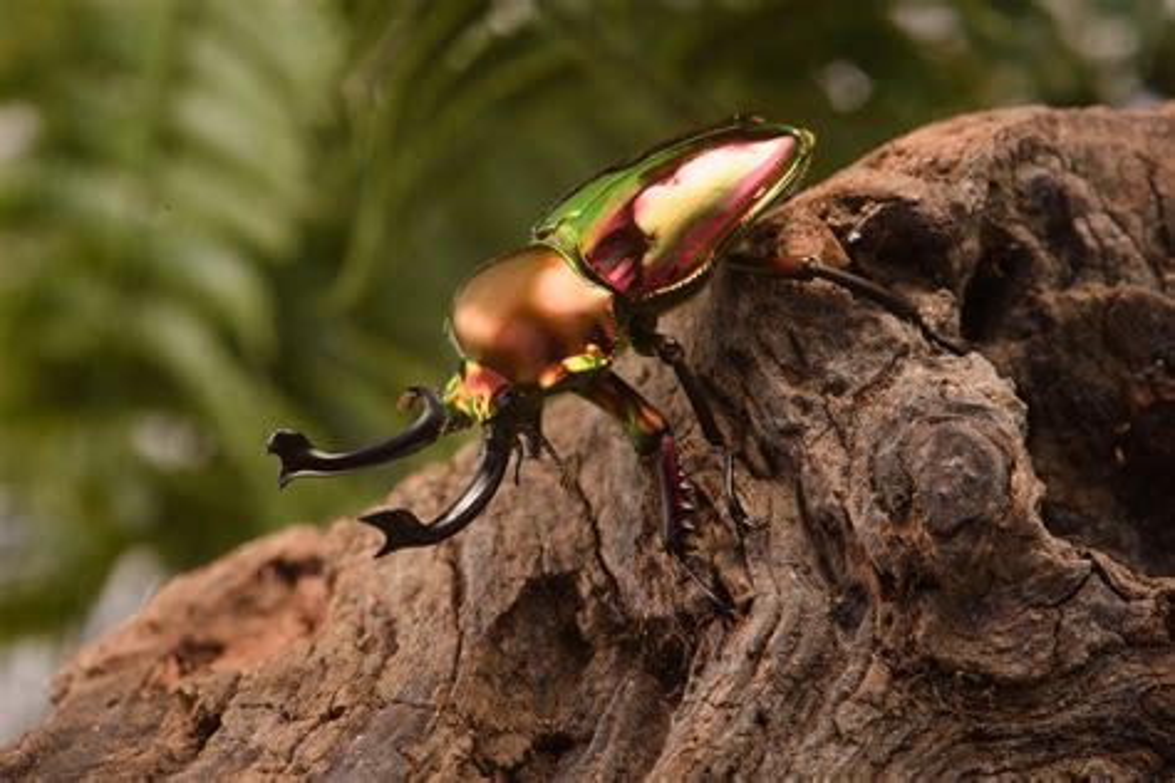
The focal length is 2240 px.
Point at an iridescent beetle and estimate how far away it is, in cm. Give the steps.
Pixel: (596, 318)
Edges: (363, 516), (809, 144)
Apparent span = sqrt((809 - 363)^2 + (516 - 144)^2) = 581 px
Real span ≈ 4.9 cm
Distance from the camera = focal length * real span / apparent span = 2240 * 4.9 / 581 = 18.9 cm
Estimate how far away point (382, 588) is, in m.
0.188
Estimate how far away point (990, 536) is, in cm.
16.4
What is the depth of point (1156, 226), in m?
0.197
